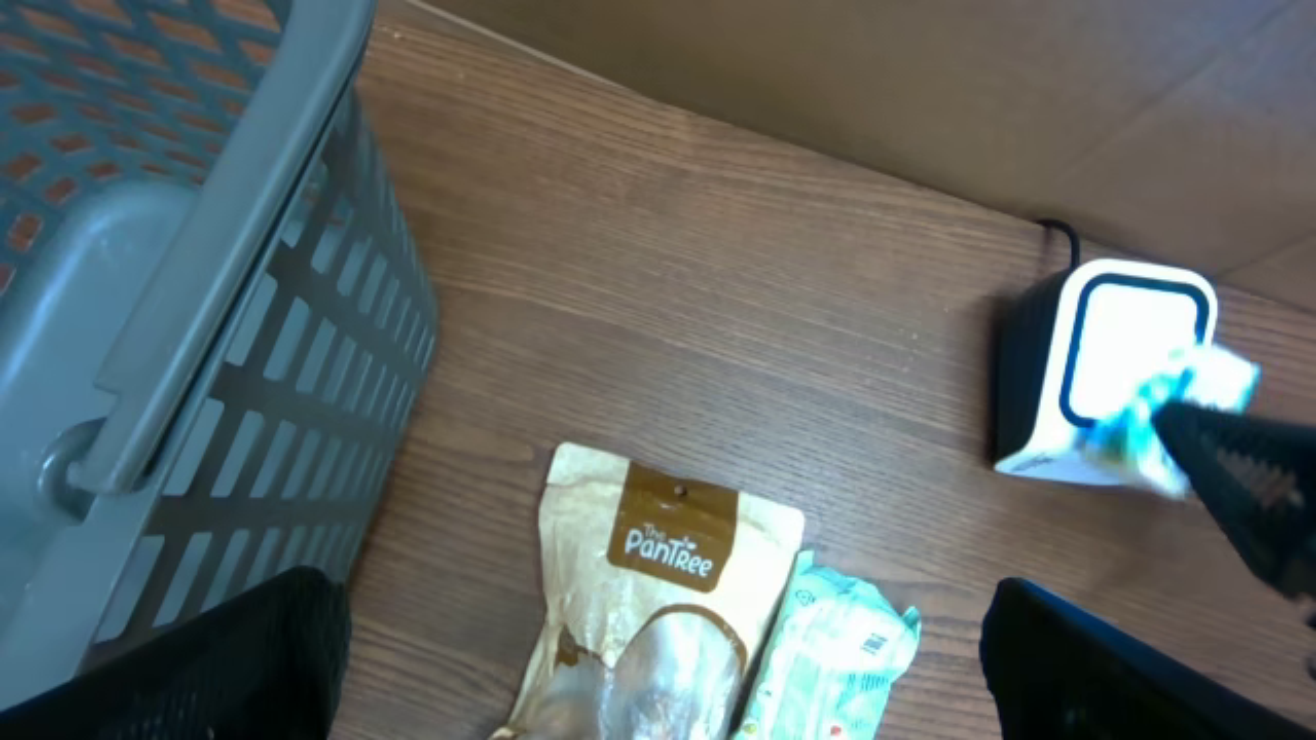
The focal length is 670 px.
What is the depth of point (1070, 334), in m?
0.362
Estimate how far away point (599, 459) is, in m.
0.397
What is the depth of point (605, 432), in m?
0.414
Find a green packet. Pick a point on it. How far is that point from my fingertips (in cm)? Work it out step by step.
Where the fingertips would meet: pixel (653, 608), depth ≈ 9.5 cm
Green packet: pixel (844, 644), depth ≈ 37.4 cm
Ahead = object depth − fingertip depth = 37.4 − 9.5 = 27.9 cm
Right of the fingertips ≈ 10.4 cm
Down from the fingertips ≈ 11.9 cm
Distance = √(ahead² + right² + down²) = √(27.9² + 10.4² + 11.9²) = 32.1 cm
